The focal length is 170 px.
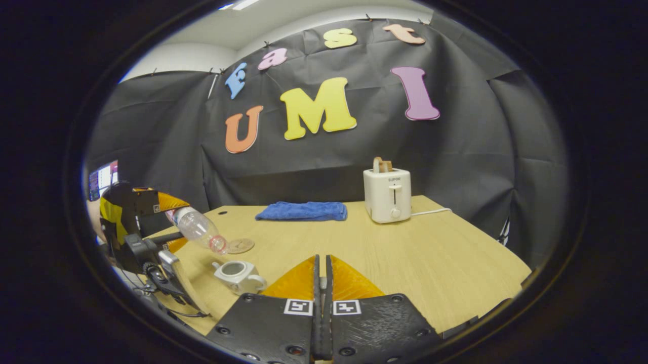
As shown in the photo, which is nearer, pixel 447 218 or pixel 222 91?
pixel 447 218

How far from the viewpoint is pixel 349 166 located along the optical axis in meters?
0.669

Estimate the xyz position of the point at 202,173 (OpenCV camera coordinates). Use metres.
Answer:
(-0.901, -0.108, 0.928)

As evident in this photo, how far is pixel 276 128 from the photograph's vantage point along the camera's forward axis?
2.511 feet

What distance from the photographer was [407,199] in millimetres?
423

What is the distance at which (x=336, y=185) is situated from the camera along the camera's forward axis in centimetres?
71.0

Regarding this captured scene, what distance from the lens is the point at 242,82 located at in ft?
2.674

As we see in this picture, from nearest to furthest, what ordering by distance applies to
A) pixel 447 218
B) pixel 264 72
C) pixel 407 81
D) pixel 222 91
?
1. pixel 447 218
2. pixel 407 81
3. pixel 264 72
4. pixel 222 91

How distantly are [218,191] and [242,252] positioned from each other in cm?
82.8

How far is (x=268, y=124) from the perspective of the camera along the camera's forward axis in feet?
2.555

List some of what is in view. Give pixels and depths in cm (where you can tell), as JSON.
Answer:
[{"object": "teapot", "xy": [237, 273]}, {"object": "bottle", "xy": [197, 227]}, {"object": "white toaster", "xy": [387, 194], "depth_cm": 42.8}, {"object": "blue cloth", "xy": [302, 211], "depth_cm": 61.1}, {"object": "bench", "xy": [405, 253], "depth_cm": 28.2}]

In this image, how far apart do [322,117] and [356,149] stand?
23.3 cm

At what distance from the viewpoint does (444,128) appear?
47.8cm

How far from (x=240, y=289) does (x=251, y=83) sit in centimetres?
120.7

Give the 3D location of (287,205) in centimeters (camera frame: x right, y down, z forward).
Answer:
(-16.9, 9.6, 70.6)

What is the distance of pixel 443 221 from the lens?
377 millimetres

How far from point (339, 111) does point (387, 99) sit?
0.711 ft

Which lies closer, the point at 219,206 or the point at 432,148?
the point at 432,148
